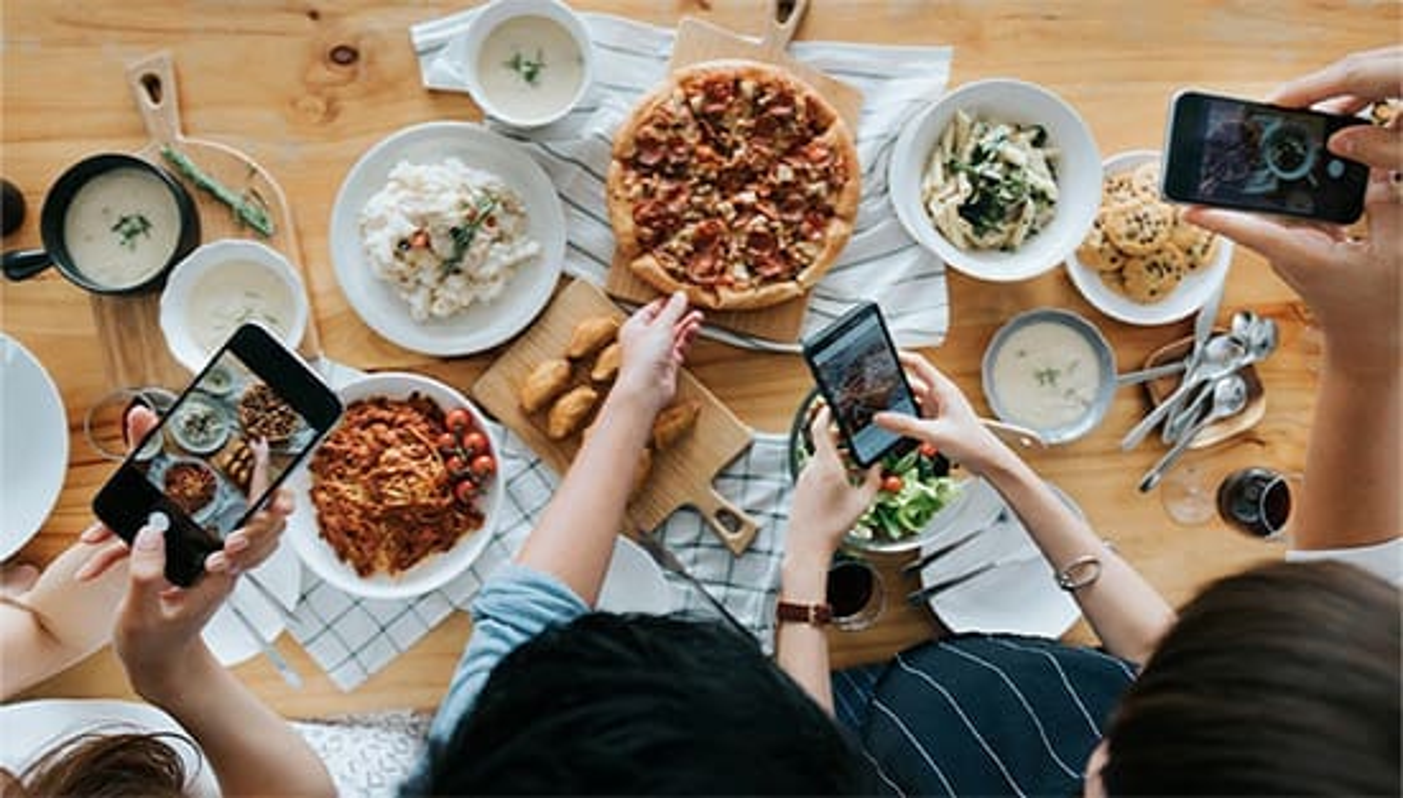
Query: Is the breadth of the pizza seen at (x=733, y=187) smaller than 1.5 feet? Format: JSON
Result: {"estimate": true}
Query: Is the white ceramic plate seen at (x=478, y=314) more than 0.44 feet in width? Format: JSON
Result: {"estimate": true}
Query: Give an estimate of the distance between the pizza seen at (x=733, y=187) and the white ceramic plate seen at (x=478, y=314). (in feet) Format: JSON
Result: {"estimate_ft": 1.0}
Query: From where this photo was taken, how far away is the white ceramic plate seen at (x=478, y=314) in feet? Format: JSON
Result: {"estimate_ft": 6.8}
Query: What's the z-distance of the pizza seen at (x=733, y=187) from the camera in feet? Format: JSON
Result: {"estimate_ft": 6.8}
